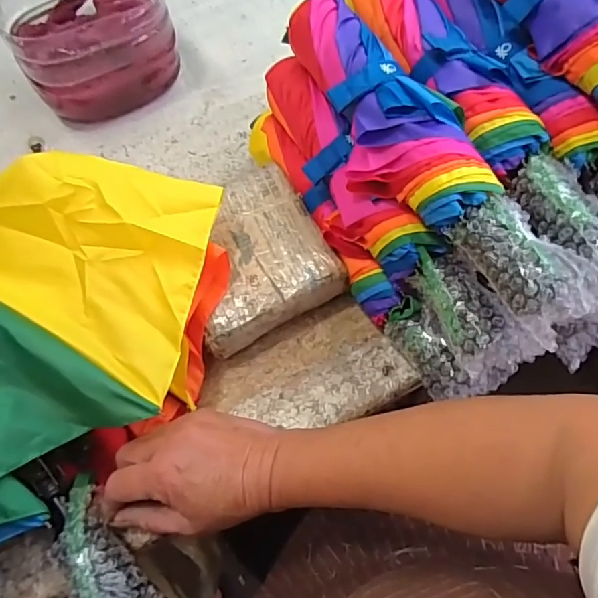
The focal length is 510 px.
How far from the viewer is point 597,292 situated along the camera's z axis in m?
0.280

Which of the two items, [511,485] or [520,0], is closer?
[511,485]

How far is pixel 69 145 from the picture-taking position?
0.559m

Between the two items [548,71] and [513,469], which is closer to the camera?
[513,469]

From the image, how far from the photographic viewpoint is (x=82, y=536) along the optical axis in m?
0.347

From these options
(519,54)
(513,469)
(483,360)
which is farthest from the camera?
(519,54)

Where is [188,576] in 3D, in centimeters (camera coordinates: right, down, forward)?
(-13.4, 34.0, 65.1)

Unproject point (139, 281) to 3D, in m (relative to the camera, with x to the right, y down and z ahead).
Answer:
(-0.115, -0.013, 0.381)

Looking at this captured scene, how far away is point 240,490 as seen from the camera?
1.118ft

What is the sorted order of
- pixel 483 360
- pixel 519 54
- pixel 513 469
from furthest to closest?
1. pixel 519 54
2. pixel 483 360
3. pixel 513 469

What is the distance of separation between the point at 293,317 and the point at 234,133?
0.231 meters

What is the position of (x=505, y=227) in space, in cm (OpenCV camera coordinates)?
(12.5, -4.3, 30.0)

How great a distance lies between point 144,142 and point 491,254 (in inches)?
15.61

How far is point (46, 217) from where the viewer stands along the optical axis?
388 millimetres

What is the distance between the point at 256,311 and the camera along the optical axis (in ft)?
1.306

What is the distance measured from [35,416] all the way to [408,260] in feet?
0.859

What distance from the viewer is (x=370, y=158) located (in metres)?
0.345

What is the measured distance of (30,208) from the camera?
1.278ft

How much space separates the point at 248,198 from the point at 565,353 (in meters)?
0.290

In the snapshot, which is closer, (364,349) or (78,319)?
(78,319)

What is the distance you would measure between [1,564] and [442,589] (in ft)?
0.998

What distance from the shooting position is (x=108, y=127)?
22.02 inches

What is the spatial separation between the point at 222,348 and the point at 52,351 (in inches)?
4.60
